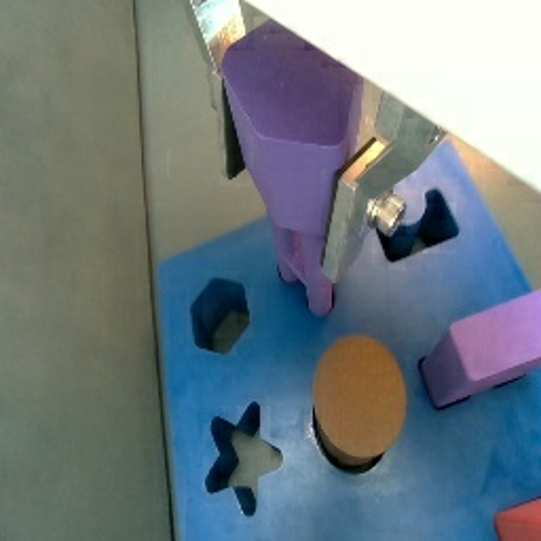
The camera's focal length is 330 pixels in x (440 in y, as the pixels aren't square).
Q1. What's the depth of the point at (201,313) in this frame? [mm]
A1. roughly 247mm

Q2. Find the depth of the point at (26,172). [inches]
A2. roughly 10.4in

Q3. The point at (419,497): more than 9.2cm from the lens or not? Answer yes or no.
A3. yes

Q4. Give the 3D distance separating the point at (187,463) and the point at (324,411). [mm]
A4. roughly 98mm

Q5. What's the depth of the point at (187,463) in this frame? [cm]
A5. roughly 19.9cm

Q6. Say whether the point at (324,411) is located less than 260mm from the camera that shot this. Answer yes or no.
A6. yes

